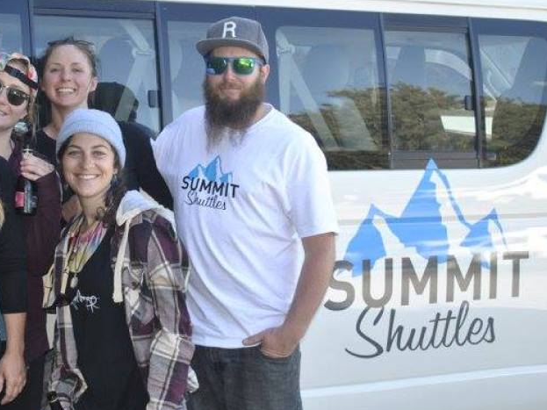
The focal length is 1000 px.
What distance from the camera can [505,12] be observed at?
4641 mm

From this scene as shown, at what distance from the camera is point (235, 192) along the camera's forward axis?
3.22 metres

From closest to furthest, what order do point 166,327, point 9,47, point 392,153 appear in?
point 166,327 < point 9,47 < point 392,153

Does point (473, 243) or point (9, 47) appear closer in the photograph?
point (9, 47)

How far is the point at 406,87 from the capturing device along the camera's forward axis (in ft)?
14.5

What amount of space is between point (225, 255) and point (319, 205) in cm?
36

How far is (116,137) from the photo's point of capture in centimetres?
315

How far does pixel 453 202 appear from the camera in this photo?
4.41 meters

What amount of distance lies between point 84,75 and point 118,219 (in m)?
0.70

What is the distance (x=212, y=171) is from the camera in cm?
327

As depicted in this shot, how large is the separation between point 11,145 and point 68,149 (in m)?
0.43

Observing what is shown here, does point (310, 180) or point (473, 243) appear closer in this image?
point (310, 180)

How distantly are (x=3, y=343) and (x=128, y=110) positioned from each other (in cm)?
109

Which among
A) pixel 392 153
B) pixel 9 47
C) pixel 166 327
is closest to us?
pixel 166 327

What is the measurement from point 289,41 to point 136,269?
1478mm

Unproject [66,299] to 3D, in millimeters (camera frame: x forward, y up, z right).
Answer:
(3088, -298, -649)

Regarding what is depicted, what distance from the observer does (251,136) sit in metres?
3.24

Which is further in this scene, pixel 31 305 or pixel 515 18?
pixel 515 18

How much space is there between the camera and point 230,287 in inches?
128

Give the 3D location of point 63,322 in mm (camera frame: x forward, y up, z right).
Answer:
(3093, -370, -658)

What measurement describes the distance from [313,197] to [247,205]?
222 mm

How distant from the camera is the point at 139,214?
10.1ft

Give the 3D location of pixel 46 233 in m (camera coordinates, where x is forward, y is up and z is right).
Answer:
(3.27, -0.10, -0.76)
